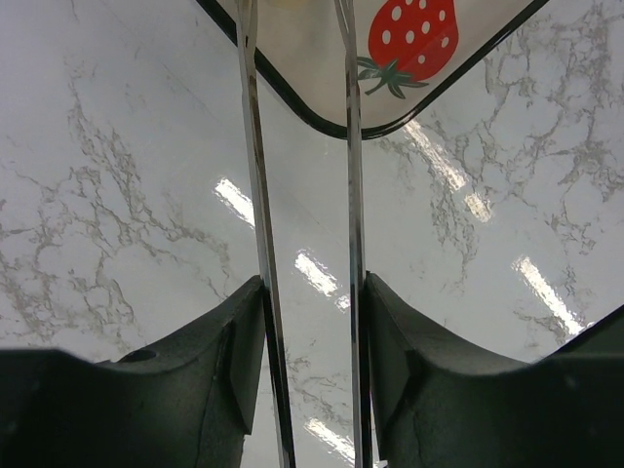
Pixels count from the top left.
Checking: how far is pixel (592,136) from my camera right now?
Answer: Roughly 23.0 cm.
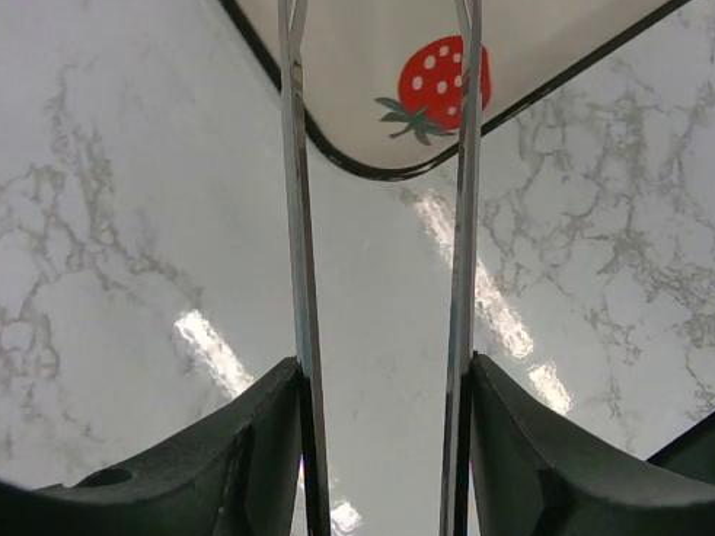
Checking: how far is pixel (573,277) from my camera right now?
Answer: Roughly 30.9 cm.
